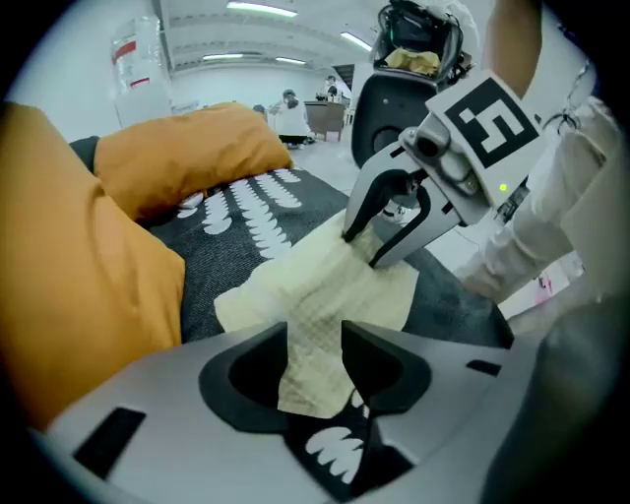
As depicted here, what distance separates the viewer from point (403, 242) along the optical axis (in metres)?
0.137

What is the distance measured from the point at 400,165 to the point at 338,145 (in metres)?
3.114

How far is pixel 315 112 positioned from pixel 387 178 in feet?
11.576

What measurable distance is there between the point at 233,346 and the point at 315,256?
123mm

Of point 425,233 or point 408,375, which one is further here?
point 425,233

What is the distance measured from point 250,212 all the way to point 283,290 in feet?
0.654

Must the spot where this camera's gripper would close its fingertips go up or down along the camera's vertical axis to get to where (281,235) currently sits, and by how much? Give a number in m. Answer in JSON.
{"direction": "up", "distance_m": 0.078}

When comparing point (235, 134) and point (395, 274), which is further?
point (235, 134)

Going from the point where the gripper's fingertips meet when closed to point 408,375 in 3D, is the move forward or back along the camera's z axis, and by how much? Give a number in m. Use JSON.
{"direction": "back", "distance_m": 0.067}

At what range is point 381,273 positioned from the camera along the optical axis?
18.0 cm

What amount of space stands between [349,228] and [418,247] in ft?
0.254

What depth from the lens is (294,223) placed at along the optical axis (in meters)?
0.260

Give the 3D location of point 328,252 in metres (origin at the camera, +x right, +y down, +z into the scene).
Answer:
(0.017, 0.002, 0.174)

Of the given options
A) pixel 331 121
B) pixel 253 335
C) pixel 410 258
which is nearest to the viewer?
pixel 253 335

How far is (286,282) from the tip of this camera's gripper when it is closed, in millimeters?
56

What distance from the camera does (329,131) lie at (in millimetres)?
2577

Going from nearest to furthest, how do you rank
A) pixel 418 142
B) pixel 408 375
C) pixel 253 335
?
pixel 408 375, pixel 253 335, pixel 418 142

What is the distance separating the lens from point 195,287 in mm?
173

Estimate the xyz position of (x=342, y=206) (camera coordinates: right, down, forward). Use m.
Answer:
(0.065, -0.101, 0.328)

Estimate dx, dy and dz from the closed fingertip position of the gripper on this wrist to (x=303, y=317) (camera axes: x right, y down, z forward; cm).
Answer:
(-1.8, 1.3, 2.9)

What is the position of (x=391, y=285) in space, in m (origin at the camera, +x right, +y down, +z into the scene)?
(0.101, 0.046, 0.178)

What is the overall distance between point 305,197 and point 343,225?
0.585 ft

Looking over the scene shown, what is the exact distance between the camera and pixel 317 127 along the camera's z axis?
258.8cm

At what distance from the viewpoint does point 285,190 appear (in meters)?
0.347

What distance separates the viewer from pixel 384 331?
83 mm

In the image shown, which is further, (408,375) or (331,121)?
(331,121)

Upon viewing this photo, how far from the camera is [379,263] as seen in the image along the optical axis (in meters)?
0.160
